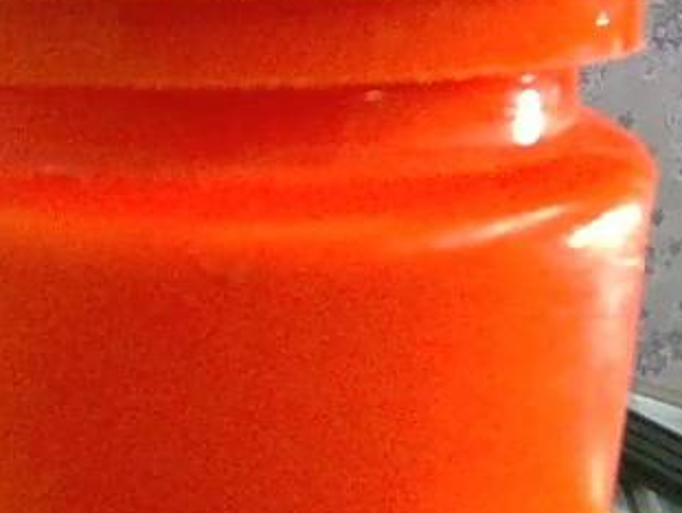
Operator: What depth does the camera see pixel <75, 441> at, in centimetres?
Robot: 4.7
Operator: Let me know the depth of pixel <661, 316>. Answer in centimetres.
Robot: 75.3
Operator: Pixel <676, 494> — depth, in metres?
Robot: 0.643
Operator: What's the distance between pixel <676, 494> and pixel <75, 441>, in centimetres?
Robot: 66.3
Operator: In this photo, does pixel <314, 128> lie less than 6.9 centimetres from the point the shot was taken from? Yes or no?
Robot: yes
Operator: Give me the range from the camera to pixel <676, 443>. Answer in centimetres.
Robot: 67.6
